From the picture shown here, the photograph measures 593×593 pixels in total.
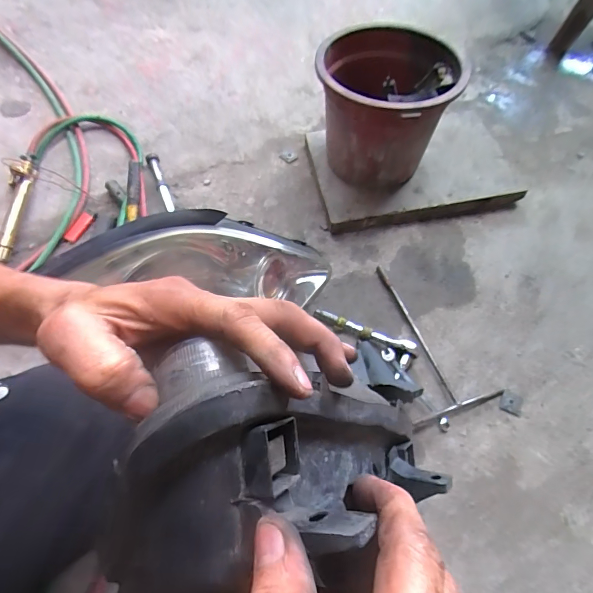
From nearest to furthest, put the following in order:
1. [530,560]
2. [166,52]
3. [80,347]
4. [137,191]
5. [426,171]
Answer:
1. [80,347]
2. [530,560]
3. [137,191]
4. [426,171]
5. [166,52]

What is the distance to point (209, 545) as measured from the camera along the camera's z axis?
0.155m

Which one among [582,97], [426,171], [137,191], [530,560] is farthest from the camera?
[582,97]

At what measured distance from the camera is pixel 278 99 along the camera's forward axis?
1.005m

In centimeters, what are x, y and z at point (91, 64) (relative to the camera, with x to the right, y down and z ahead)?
(-48.0, -54.4, 91.0)

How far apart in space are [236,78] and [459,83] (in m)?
0.576

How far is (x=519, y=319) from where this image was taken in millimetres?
728

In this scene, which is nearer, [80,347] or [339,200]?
[80,347]

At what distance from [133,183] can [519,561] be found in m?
0.888

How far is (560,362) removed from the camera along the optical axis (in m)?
0.686

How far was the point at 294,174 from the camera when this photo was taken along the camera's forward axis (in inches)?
34.90

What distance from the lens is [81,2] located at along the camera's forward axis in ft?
3.122

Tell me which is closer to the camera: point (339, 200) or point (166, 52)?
point (339, 200)

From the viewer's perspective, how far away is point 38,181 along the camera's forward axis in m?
0.783

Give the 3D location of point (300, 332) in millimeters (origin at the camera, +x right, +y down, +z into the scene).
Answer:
(2, 19, 206)

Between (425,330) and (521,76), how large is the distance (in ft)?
3.143

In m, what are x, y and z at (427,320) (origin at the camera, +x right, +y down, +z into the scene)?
(0.242, 0.045, 0.718)

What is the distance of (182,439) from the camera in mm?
152

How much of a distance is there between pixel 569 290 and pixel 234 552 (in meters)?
0.833

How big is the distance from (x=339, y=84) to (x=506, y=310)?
1.695ft

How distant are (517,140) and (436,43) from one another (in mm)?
401

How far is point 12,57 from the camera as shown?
2.828ft

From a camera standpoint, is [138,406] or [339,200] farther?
[339,200]
